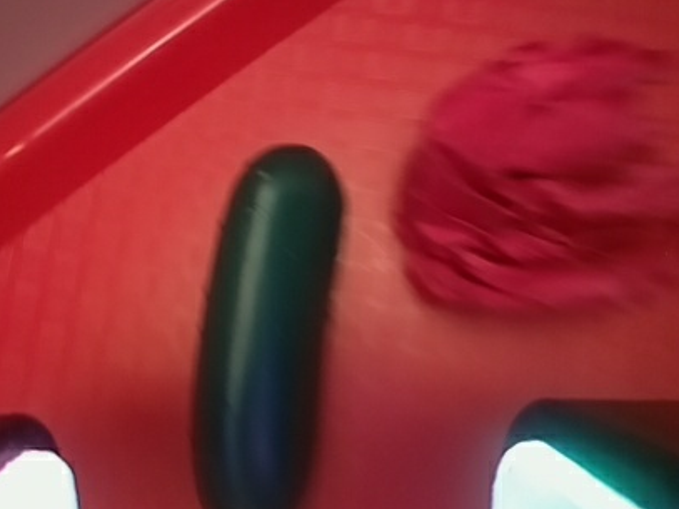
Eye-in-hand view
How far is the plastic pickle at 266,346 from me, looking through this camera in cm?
Around 10.9 cm
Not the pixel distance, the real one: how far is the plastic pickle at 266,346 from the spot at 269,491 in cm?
Around 3.0 cm
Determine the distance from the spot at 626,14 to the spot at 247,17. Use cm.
Around 9.0 cm
